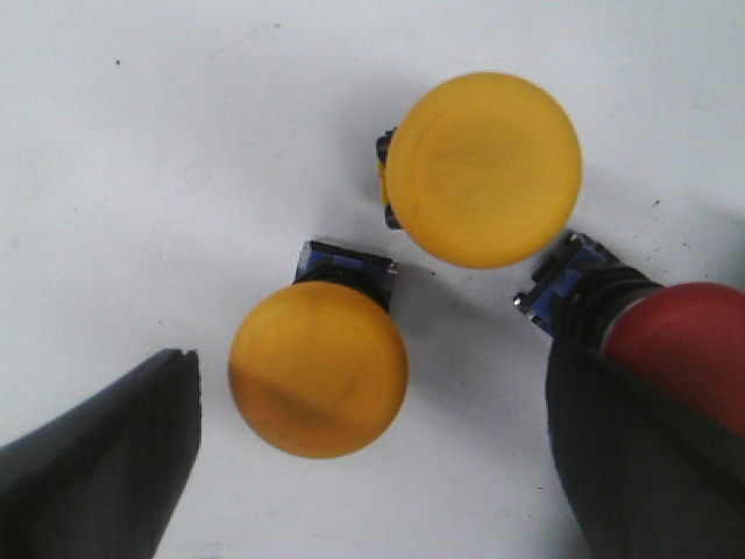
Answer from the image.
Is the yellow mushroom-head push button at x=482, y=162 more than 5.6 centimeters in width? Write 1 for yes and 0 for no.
0

